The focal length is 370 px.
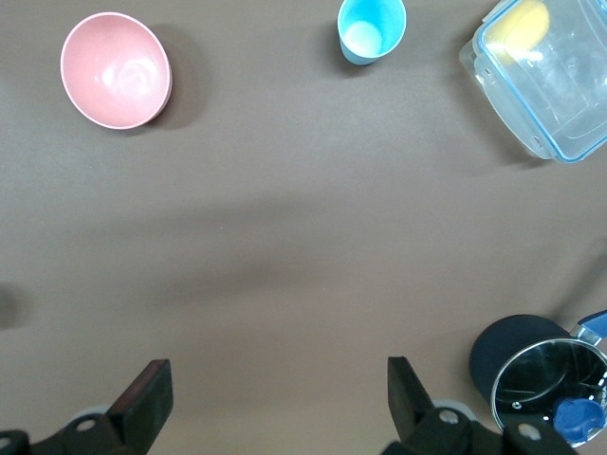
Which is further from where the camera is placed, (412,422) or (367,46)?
(367,46)

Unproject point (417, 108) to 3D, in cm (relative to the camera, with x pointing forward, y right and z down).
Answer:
(50.7, 15.5, -16.7)

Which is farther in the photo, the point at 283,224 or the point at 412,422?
the point at 283,224

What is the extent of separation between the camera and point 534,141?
0.46 m

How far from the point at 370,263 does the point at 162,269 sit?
316 mm

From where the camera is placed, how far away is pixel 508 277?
1.811 feet

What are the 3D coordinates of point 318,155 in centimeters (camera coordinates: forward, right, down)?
(52.2, 1.7, -10.4)

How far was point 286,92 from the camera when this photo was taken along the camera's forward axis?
506 mm

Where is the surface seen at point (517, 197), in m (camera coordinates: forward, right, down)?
(0.528, 0.306, -0.045)

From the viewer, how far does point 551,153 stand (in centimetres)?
45.3

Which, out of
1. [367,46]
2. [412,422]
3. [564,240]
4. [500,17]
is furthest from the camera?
[564,240]

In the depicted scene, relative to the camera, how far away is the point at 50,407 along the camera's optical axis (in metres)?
0.61

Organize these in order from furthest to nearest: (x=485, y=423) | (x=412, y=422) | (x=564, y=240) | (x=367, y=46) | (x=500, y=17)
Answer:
(x=485, y=423) > (x=564, y=240) > (x=367, y=46) > (x=500, y=17) > (x=412, y=422)

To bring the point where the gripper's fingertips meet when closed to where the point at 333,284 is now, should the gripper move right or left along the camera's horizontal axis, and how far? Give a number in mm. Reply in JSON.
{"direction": "right", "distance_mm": 53}

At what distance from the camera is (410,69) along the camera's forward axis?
49.7cm

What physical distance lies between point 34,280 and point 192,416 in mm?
334

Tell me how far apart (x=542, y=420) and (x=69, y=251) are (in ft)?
2.49

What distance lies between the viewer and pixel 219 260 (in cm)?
55.6

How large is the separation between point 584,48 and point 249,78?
0.43 metres

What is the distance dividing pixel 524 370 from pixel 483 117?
382 mm

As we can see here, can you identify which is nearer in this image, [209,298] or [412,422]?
[412,422]

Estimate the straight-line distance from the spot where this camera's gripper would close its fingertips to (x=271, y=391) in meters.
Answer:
0.48

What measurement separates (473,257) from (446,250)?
1.70 inches

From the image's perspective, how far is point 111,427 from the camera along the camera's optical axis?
0.342 feet

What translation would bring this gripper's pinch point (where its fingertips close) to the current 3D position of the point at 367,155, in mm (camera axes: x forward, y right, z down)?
(357, 98, -163)

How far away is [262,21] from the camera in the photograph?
0.49 m

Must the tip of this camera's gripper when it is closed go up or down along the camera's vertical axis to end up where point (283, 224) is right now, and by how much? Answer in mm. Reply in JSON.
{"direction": "up", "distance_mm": 67}
